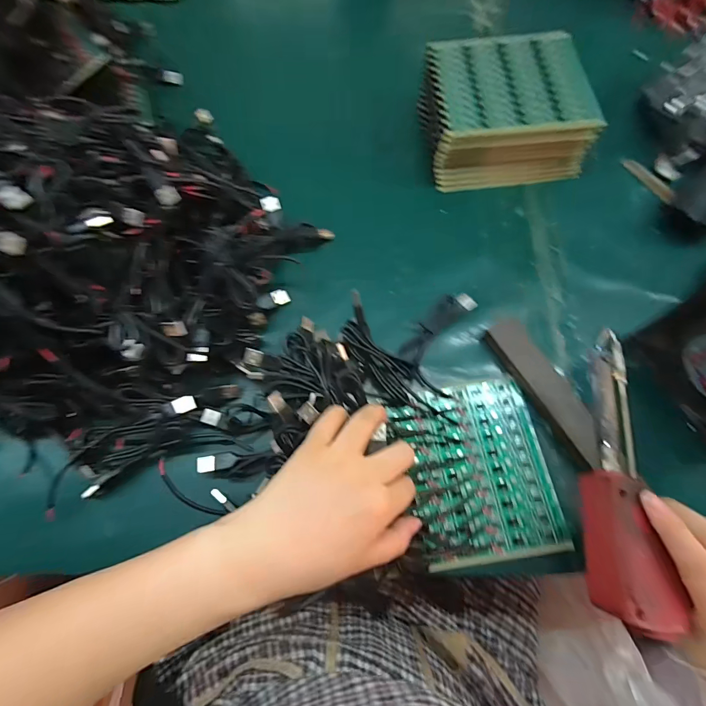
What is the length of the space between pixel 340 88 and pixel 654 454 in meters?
0.593

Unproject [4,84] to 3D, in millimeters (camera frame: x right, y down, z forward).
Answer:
(-372, -286, 399)

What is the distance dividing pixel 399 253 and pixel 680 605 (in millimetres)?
338

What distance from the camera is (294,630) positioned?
32.4 centimetres

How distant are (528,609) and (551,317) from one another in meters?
0.331

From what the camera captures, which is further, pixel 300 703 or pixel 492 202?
pixel 492 202

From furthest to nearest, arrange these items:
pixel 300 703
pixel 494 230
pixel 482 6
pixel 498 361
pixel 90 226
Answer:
pixel 482 6 > pixel 494 230 > pixel 498 361 > pixel 90 226 > pixel 300 703

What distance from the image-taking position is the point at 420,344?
0.352 meters

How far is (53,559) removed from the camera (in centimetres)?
29.8

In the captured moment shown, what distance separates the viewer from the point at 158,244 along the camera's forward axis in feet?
1.111

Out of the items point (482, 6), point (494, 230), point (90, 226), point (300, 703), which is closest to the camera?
point (300, 703)

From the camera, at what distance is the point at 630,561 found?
0.220 meters

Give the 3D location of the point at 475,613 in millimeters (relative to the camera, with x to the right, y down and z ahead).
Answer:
(132, 280, 403)

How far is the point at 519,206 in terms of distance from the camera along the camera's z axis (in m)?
0.409

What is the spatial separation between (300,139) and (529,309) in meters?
0.352

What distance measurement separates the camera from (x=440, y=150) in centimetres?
39.2

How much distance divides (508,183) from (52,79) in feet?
1.709

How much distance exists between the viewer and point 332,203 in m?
0.427

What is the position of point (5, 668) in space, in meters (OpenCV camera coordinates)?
(-0.177, 0.161, 0.190)

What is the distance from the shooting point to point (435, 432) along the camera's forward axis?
32.6cm

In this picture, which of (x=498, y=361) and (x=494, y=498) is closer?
(x=494, y=498)

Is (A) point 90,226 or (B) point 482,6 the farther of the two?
(B) point 482,6

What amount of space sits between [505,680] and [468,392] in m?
0.297
